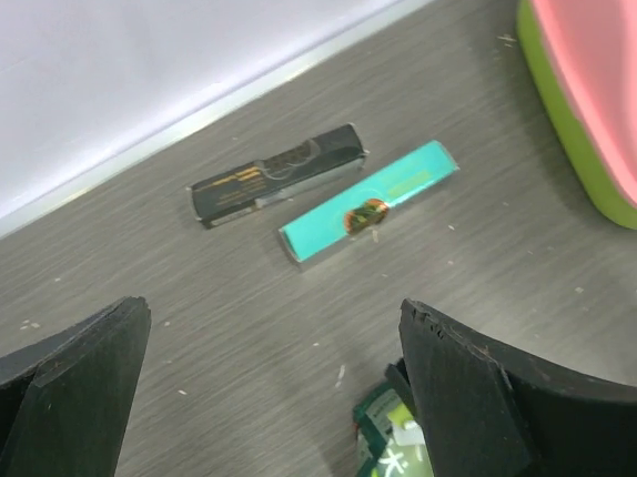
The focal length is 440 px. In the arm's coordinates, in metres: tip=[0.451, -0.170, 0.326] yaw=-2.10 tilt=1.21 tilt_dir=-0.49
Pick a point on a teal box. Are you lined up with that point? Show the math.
Teal box: pixel (364, 204)
Spot straight below the gripper: (306, 370)
Gap right in the image: about 0.062 m
Gap up in the image: about 0.155 m
Image right, in the arm's axes = (cos(yaw), sin(yaw)) = (cos(-2.10), sin(-2.10)) = (-0.505, -0.863)
Image up, in the arm's axes = (-sin(yaw), cos(yaw)) = (0.863, -0.505)
Move = gap right * image right + gap up * image up = 0.062 * (-0.505, -0.863) + 0.155 * (0.863, -0.505) = (0.102, -0.132) m
Target = tip + move = (0.451, -0.170) + (0.102, -0.132) = (0.553, -0.302) m
Distance to move = sqrt(0.102^2 + (-0.132)^2) = 0.167 m
Lined up (within 0.02 m)? 0.167 >= 0.02, so no
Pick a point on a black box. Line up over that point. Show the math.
Black box: pixel (332, 154)
Spot straight below the gripper: (306, 370)
Gap right in the image: about 0.033 m
Gap up in the image: about 0.211 m
Image right, in the arm's axes = (cos(yaw), sin(yaw)) = (cos(-2.10), sin(-2.10)) = (-0.505, -0.863)
Image up, in the arm's axes = (-sin(yaw), cos(yaw)) = (0.863, -0.505)
Move = gap right * image right + gap up * image up = 0.033 * (-0.505, -0.863) + 0.211 * (0.863, -0.505) = (0.165, -0.135) m
Target = tip + move = (0.451, -0.170) + (0.165, -0.135) = (0.616, -0.305) m
Distance to move = sqrt(0.165^2 + (-0.135)^2) = 0.213 m
Lined up before the move (within 0.02 m)? 0.213 >= 0.02, so no
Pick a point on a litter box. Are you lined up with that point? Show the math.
Litter box: pixel (576, 29)
Spot straight below the gripper: (306, 370)
Gap right in the image: about 0.264 m
Gap up in the image: about 0.298 m
Image right, in the arm's axes = (cos(yaw), sin(yaw)) = (cos(-2.10), sin(-2.10)) = (-0.505, -0.863)
Image up, in the arm's axes = (-sin(yaw), cos(yaw)) = (0.863, -0.505)
Move = gap right * image right + gap up * image up = 0.264 * (-0.505, -0.863) + 0.298 * (0.863, -0.505) = (0.124, -0.378) m
Target = tip + move = (0.451, -0.170) + (0.124, -0.378) = (0.575, -0.548) m
Distance to move = sqrt(0.124^2 + (-0.378)^2) = 0.398 m
Lined up (within 0.02 m)? 0.398 >= 0.02, so no
